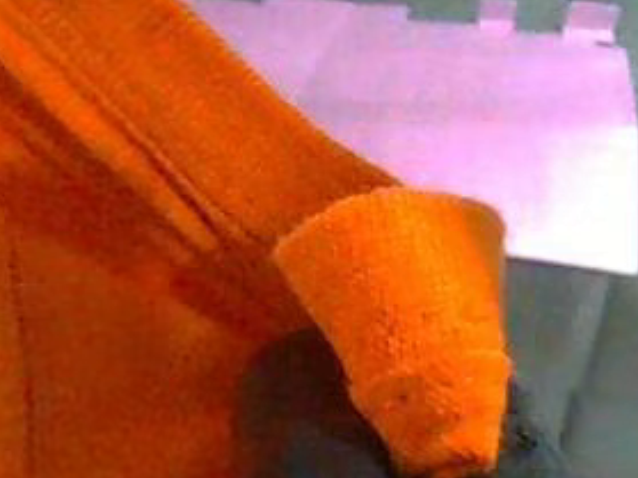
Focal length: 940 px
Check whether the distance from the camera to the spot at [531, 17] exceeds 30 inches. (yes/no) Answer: Yes.
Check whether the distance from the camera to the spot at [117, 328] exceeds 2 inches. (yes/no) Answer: Yes.
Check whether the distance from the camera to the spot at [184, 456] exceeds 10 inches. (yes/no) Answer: No.
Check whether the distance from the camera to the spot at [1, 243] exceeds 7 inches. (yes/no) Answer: No.
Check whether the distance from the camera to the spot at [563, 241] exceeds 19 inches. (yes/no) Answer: Yes.
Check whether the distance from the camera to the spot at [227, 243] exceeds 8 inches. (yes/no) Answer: No.
